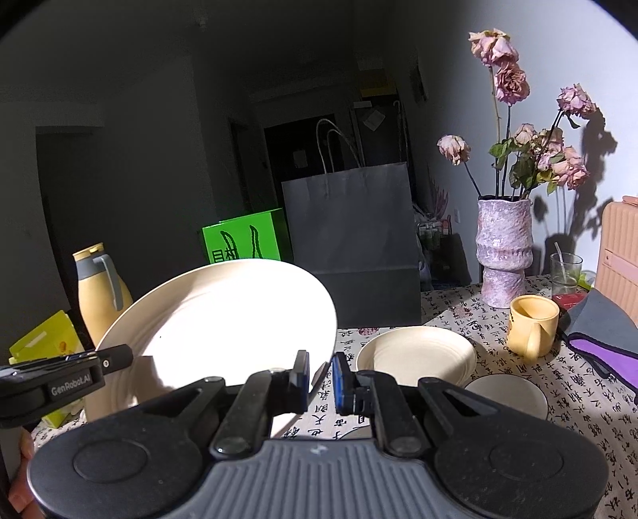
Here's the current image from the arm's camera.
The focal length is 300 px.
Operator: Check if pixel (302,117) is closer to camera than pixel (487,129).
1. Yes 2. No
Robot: 2
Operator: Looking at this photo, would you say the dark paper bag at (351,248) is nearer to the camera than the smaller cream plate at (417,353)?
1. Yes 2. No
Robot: 2
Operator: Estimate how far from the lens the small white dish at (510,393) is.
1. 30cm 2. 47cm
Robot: 1
